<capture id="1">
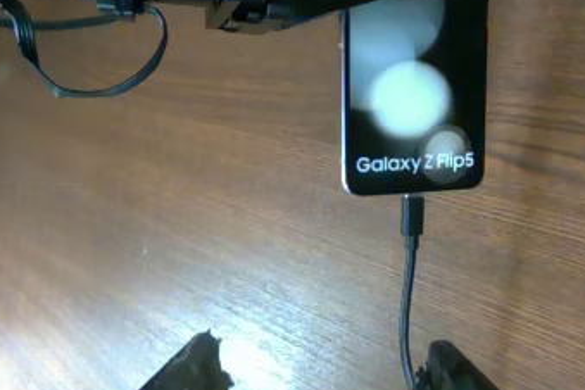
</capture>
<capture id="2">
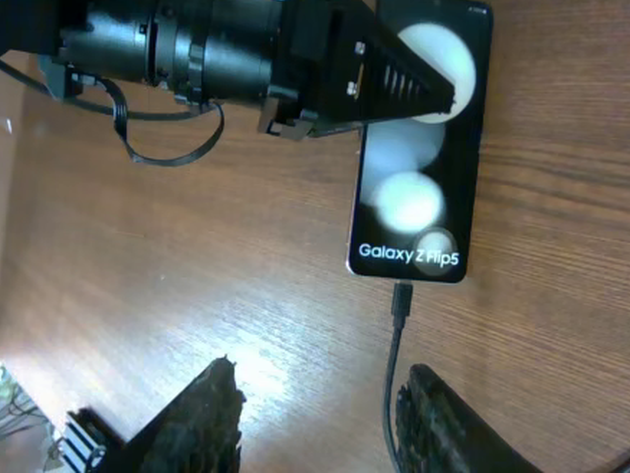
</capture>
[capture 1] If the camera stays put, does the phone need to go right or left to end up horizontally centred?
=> Left.
